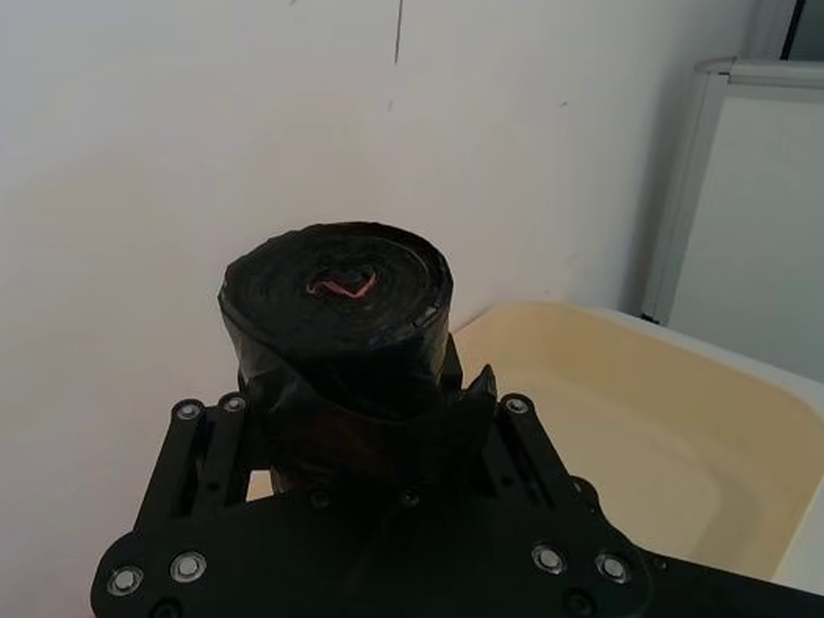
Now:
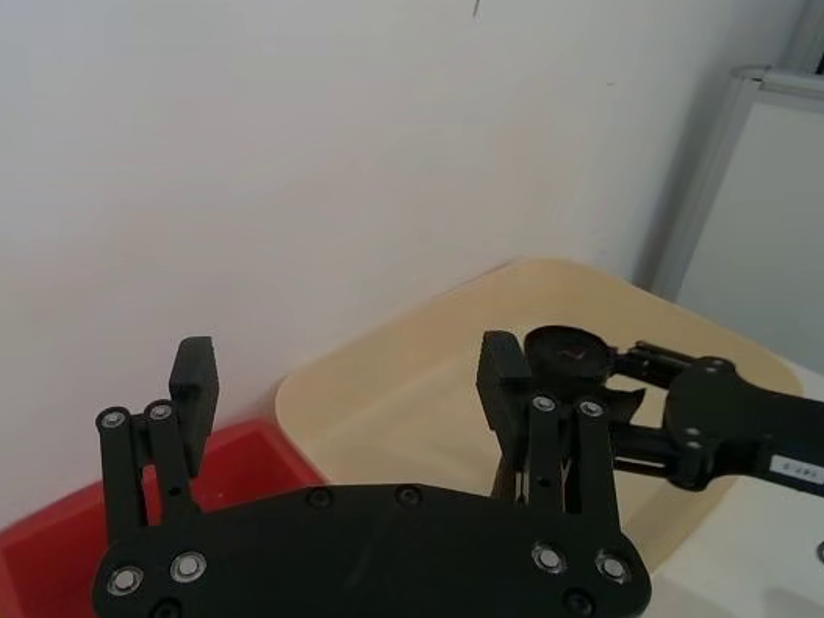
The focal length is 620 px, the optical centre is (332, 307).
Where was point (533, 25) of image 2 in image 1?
[468, 61]
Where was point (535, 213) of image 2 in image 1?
[503, 256]
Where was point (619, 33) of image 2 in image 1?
[567, 51]
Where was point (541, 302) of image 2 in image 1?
[524, 349]
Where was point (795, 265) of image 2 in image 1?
[793, 265]
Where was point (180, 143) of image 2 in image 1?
[49, 275]
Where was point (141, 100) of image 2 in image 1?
out of view
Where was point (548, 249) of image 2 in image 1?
[524, 289]
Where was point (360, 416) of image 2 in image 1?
hidden
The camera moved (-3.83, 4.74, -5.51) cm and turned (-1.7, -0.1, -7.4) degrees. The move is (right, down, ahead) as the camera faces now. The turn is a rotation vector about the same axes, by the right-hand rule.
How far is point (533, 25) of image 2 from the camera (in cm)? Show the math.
Match in image 1: (468, 61)
Lens distortion: small
Corrected for the turn = (468, 61) rotated by (1.7, 0.1, 7.4) degrees = (503, 59)
Disparity in y = 59 - 25 = 34 px
Pixels from centre = 59 - 307 = -248 px
Depth = (focal length * move down - pixels from centre * move ahead) / disparity = (620 * 4.74 - (-248) * (-5.51)) / 34 = (2938.8 - 1366.48) / 34 = 1572.32 / 34 = 46.2 cm
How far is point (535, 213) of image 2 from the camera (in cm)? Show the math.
Match in image 1: (503, 256)
Lens distortion: small
Corrected for the turn = (503, 256) rotated by (1.7, 0.1, 7.4) degrees = (511, 260)
Disparity in y = 260 - 213 = 47 px
Pixels from centre = 260 - 307 = -47 px
Depth = (focal length * move down - pixels from centre * move ahead) / disparity = (620 * 4.74 - (-47) * (-5.51)) / 47 = (2938.8 - 258.97) / 47 = 2679.83 / 47 = 57.0 cm
